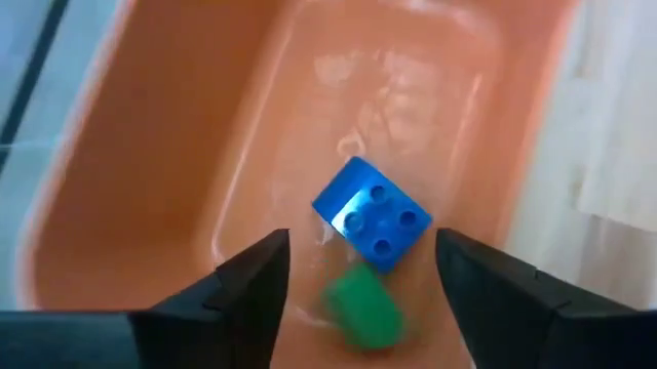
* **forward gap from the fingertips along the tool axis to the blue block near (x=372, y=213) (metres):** 0.032
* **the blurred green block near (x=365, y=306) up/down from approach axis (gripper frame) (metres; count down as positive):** 0.036
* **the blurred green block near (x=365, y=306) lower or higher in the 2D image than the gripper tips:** lower
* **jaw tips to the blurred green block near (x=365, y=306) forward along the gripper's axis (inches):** 0.5
